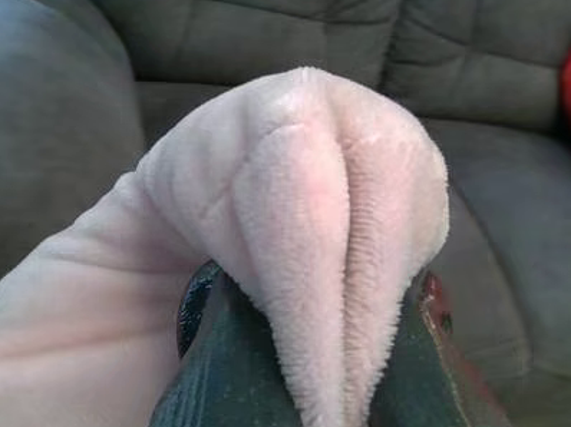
Depth-wise, which is further back, point (431,59) or point (492,268)? Point (431,59).
Please tell me the depth of point (135,40) as seen from the camera. 85.2 cm.
Nearer to camera: point (540,195), or point (385,103)? Point (385,103).
